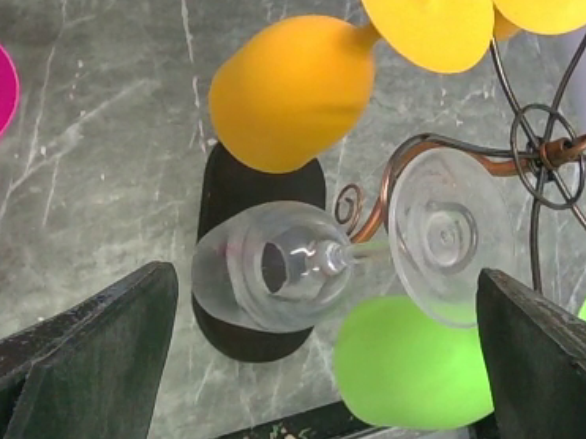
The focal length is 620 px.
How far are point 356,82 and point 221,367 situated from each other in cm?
30.2

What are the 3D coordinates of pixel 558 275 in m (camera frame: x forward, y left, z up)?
(0.791, -0.347, -0.074)

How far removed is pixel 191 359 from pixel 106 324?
43.3 cm

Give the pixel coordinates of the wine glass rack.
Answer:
[545,149]

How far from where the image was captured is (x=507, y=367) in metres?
0.11

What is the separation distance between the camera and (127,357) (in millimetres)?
117

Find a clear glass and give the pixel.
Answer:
(277, 272)

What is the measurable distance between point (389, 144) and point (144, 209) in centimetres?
28.9

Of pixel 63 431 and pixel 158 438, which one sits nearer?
pixel 63 431

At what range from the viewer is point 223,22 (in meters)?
0.60

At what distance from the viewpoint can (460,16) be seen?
0.874 ft

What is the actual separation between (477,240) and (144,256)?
33.7 centimetres

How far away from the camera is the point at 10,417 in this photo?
77 mm

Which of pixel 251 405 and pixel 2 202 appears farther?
pixel 251 405

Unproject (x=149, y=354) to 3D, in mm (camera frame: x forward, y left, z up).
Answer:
(130, 29, -28)

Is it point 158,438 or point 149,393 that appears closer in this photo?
point 149,393

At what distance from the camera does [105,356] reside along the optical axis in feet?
0.35

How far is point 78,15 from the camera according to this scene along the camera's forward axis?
52.9 cm

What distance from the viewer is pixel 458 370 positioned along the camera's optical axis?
0.34 m
